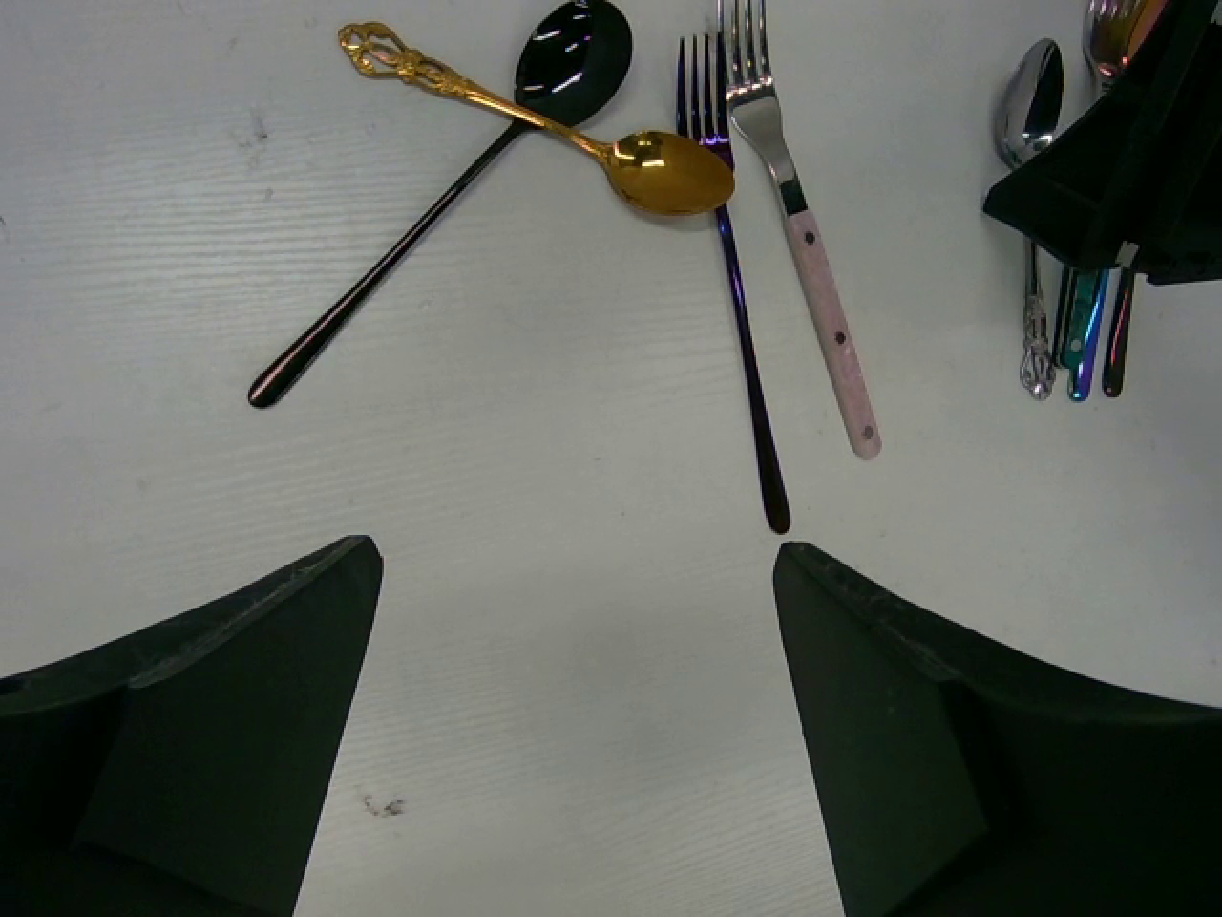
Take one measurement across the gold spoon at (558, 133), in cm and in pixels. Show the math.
Physical size ≈ 15.8 cm
Edges: (347, 54), (728, 197)
Size in the image = √((728 - 347)² + (197 - 54)²) = 407 px
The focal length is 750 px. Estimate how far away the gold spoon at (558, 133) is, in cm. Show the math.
Distance = focal length × physical size / size in the image = 750 × 15.8 / 407 = 29.1 cm
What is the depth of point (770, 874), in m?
0.352
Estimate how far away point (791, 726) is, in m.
0.349
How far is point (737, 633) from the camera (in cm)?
34.0
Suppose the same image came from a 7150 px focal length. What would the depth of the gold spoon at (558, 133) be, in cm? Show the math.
Distance = focal length × physical size / size in the image = 7150 × 15.8 / 407 = 277.6 cm
